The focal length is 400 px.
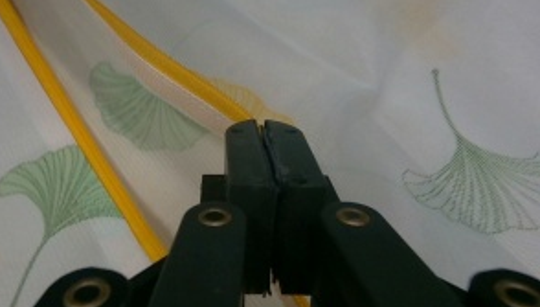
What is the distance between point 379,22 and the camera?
0.552 ft

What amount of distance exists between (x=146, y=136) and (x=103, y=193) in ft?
0.079

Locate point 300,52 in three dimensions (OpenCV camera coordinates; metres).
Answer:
(0.012, -0.040, 0.158)

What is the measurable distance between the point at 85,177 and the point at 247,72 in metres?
0.069

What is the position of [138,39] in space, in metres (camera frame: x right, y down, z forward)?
(-0.053, -0.046, 0.153)

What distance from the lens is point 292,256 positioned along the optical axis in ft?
0.269

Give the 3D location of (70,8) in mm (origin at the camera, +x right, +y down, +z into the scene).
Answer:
(-84, -61, 157)

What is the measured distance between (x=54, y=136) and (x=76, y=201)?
0.088 ft

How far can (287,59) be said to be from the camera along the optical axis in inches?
6.12

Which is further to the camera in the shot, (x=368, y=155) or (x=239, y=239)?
(x=368, y=155)

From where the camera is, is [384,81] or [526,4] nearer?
[384,81]

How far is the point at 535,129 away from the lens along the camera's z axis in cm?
15.5

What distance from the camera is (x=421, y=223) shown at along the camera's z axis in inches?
5.30

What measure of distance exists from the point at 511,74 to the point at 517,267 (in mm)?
75

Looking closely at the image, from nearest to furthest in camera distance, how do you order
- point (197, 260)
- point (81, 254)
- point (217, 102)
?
point (197, 260) → point (81, 254) → point (217, 102)

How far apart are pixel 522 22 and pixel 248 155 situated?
0.496 ft

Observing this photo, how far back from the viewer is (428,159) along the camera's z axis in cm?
14.5

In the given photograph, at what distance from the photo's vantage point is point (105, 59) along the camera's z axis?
0.485ft

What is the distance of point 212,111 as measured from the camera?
14.1 centimetres

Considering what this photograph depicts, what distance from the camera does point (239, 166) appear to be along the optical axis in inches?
3.32

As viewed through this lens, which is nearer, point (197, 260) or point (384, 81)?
point (197, 260)

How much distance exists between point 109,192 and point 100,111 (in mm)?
32

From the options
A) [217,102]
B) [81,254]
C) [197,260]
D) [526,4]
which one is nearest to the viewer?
[197,260]
